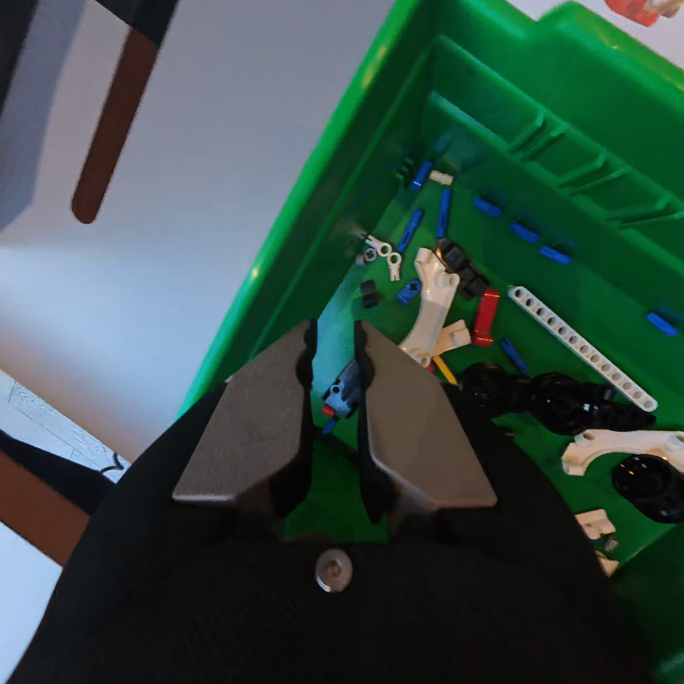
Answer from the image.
**What's the 3D distance the spot at (597, 46) to the spot at (261, 321)?
1) 4.6 centimetres
2) 7.4 centimetres
3) 12.0 centimetres
4) 19.3 centimetres**
3

**Estimate depth: the spot at (261, 321).
1) 12.3 centimetres
2) 6.9 centimetres
3) 22.1 centimetres**
1

**Which is closer to where the photo was taken from, the spot at (425, 6) or the spot at (542, 218)?
1) the spot at (425, 6)
2) the spot at (542, 218)**
1

**Determine whether the spot at (644, 352) is positioned at a distance of less than 9 centimetres from the camera.
1) Yes
2) No**
2

